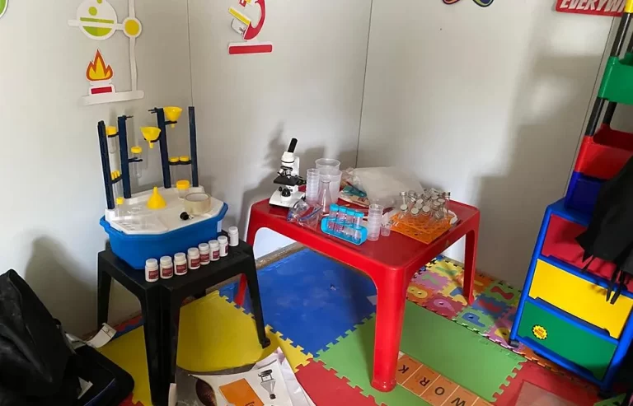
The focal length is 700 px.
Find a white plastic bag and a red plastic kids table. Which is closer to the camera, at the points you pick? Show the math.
White plastic bag: at (383, 184), depth: about 256.3 cm
Red plastic kids table: at (381, 269), depth: about 213.2 cm
Depths: 213.2 < 256.3
Closer to the camera: red plastic kids table
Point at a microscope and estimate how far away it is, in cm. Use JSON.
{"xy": [288, 179], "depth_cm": 246.0}
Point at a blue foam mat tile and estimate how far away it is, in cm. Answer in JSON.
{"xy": [312, 299], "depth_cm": 265.8}
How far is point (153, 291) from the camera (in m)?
2.06
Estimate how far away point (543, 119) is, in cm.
260.9
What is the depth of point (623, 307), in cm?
213.8
